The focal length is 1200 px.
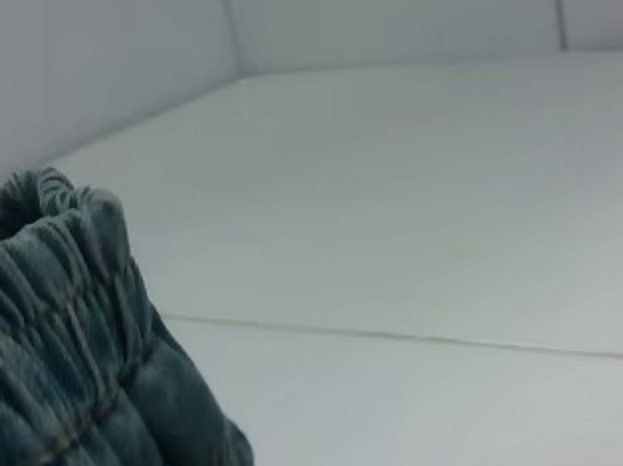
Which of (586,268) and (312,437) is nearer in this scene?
(312,437)

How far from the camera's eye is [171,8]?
1.253m

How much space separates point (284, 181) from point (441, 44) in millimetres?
340

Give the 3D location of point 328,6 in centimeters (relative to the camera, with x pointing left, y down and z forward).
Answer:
(-1.7, -23.1, 122.5)

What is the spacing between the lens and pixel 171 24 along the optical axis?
125.5 cm

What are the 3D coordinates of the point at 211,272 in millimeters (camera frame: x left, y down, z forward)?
(61, 24, 727)

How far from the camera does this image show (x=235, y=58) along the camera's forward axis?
1324 millimetres

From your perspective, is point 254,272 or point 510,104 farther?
point 510,104

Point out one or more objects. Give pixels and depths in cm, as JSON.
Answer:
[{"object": "ruched waist", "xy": [20, 332], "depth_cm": 30.6}]

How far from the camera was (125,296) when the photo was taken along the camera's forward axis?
1.083ft

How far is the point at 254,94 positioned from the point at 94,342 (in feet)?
3.141

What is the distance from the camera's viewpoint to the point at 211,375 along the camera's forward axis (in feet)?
1.889

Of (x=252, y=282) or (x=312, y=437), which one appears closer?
(x=312, y=437)

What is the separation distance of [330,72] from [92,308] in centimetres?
96.8

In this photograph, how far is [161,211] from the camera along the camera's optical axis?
891 mm

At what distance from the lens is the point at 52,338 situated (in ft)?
1.022

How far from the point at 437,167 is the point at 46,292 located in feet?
1.848

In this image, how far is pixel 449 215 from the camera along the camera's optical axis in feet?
2.426
